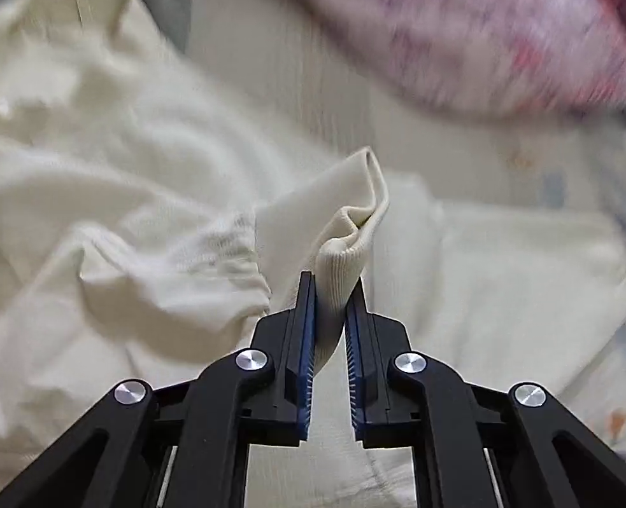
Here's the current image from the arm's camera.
Of the two, point (272, 472) and point (298, 48), the one nearest the camera is point (272, 472).
Of point (377, 467) and the garment near (11, 192), the one sitting further away is point (377, 467).
Point (23, 149) is at a depth of 178 mm.
The distance between the lens and point (0, 100) is 179 mm.
